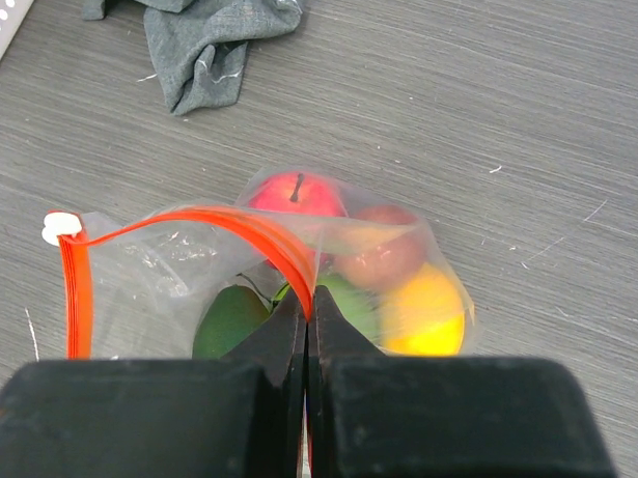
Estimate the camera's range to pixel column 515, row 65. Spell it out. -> thirty-nine centimetres
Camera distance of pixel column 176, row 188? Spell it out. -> thirty-eight centimetres
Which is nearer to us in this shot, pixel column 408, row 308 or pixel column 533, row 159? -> pixel column 408, row 308
